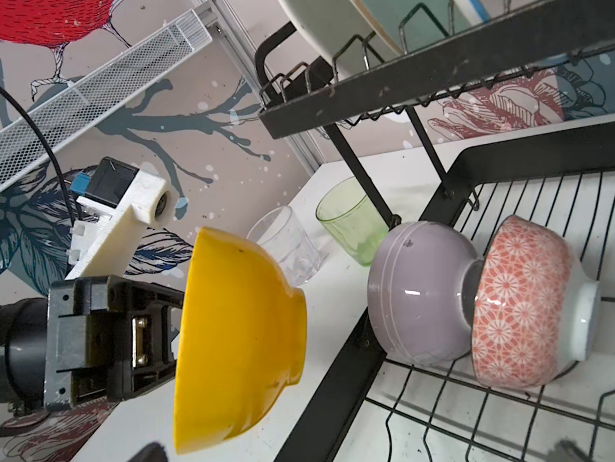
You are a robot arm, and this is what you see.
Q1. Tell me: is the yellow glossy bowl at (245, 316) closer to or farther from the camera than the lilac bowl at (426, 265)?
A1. closer

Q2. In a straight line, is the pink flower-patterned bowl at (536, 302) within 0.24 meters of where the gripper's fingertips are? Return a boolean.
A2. true

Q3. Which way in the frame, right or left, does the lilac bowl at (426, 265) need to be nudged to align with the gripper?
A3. left

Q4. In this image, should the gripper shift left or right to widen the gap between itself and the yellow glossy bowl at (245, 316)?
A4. right

